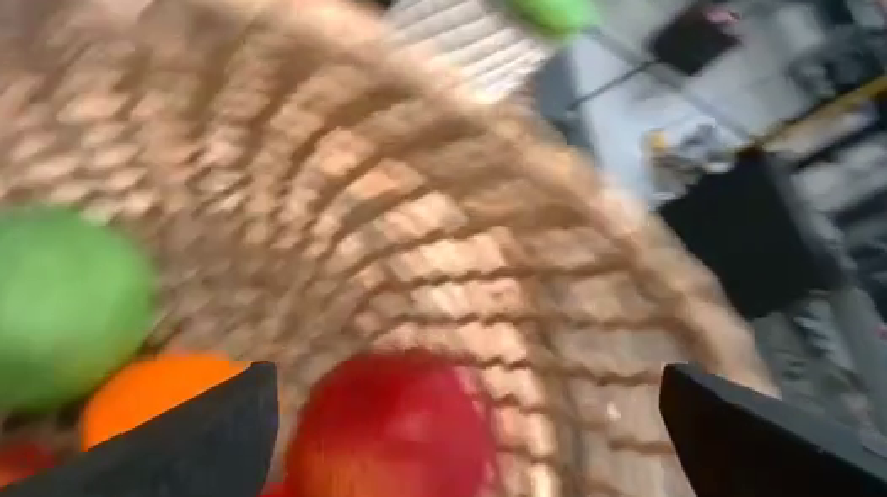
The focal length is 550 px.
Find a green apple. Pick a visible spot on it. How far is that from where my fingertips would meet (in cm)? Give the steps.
Where the fingertips would meet: at (480, 382), depth ~ 10.9 cm
Green apple: at (29, 304), depth ~ 19.5 cm
Ahead = object depth - fingertip depth = 19.5 - 10.9 = 8.6 cm
Right of the fingertips ~ -15.3 cm
Down from the fingertips ~ -1.3 cm
Distance = sqrt(ahead**2 + right**2 + down**2) = sqrt(8.6**2 + (-15.3)**2 + (-1.3)**2) = 17.6 cm
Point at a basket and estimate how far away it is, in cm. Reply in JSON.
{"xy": [397, 203], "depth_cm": 27.1}
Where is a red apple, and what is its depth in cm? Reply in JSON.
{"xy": [390, 447], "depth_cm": 22.4}
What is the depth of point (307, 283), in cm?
34.1
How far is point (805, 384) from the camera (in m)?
2.38
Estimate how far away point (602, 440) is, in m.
0.23
